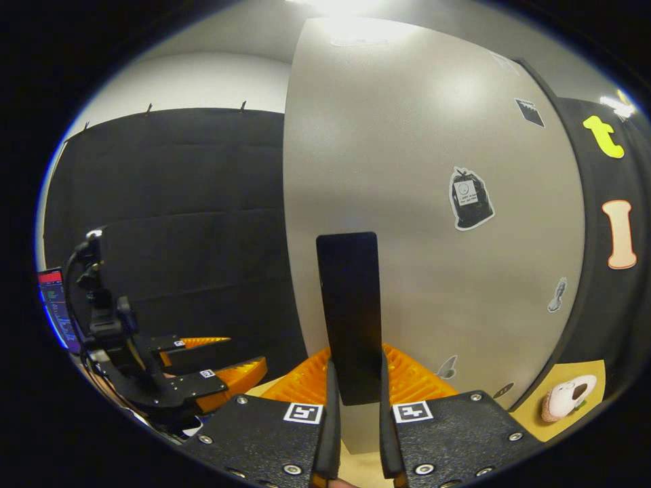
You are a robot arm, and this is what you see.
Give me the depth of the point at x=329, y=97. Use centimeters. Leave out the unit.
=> 13.9
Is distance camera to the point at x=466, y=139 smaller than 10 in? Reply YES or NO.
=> YES
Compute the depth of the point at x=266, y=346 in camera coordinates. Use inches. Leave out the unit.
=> 27.0
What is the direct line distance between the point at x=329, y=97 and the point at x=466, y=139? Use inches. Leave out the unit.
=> 4.5
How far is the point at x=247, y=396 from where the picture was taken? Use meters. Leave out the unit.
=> 0.066
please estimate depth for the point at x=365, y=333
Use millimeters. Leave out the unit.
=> 110
